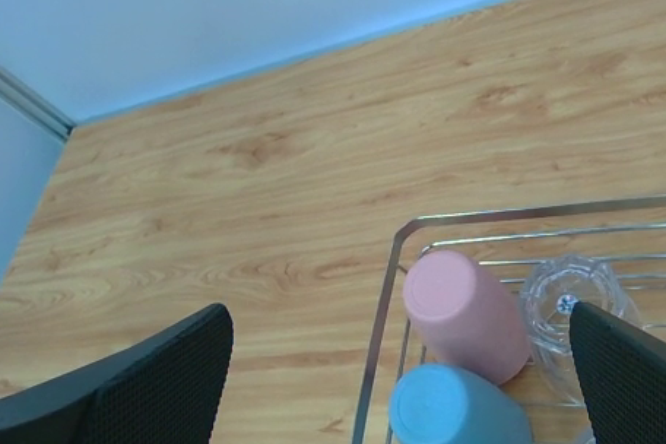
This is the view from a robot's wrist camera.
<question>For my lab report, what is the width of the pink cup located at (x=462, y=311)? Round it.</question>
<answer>around 7cm</answer>
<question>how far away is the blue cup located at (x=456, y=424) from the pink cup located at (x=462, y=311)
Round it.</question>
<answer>around 7cm</answer>
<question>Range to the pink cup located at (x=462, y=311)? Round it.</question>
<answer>around 35cm</answer>
